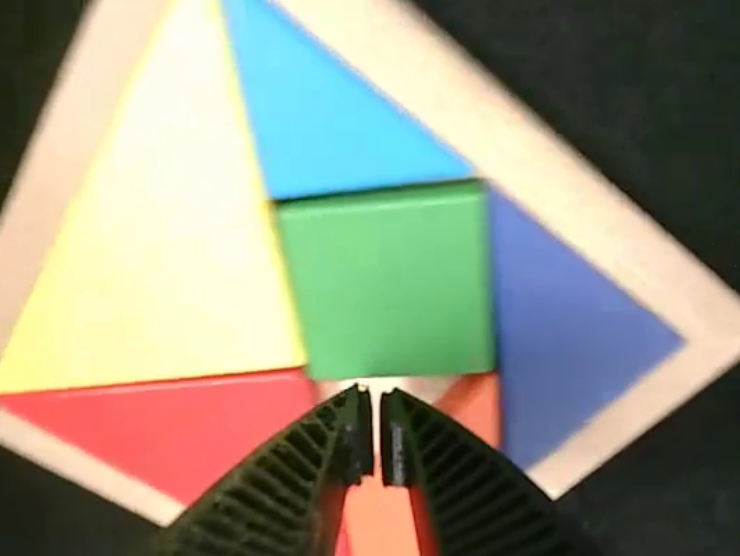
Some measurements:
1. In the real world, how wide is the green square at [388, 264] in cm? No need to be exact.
Approximately 4 centimetres
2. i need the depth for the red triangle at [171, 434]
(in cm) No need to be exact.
Approximately 14 centimetres
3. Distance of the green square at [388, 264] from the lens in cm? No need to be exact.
Approximately 12 centimetres
